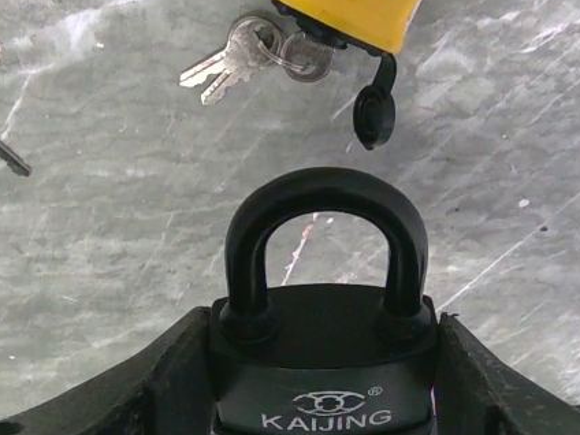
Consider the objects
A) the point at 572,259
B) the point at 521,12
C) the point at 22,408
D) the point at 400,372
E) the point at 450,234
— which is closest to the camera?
the point at 400,372

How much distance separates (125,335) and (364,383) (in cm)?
22.3

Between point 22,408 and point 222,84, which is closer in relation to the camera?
point 222,84

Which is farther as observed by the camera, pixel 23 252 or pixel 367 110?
pixel 23 252

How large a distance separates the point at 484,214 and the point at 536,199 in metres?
0.031

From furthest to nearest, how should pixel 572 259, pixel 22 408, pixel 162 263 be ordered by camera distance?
pixel 572 259
pixel 22 408
pixel 162 263

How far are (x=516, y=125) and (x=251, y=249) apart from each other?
0.200m

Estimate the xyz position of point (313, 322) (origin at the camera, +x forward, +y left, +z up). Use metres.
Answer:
(0.133, -0.006, -0.024)

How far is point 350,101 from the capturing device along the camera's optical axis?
0.248 meters

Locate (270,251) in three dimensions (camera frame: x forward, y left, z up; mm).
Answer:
(298, 9, -17)

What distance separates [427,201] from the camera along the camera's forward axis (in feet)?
0.983

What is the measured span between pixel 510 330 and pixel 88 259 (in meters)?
0.291

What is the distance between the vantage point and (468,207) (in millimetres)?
309

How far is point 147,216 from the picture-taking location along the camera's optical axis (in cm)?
26.7

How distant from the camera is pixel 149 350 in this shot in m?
0.114

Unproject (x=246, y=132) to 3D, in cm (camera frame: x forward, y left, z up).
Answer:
(24.8, 1.7, 3.5)

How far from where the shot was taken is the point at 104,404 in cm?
8.9

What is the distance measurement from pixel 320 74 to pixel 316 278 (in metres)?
0.129

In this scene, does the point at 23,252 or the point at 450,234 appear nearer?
the point at 23,252

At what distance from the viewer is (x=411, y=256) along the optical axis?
121 millimetres

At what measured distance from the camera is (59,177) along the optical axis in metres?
0.244

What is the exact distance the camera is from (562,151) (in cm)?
29.5

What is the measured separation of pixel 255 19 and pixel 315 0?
0.035 meters
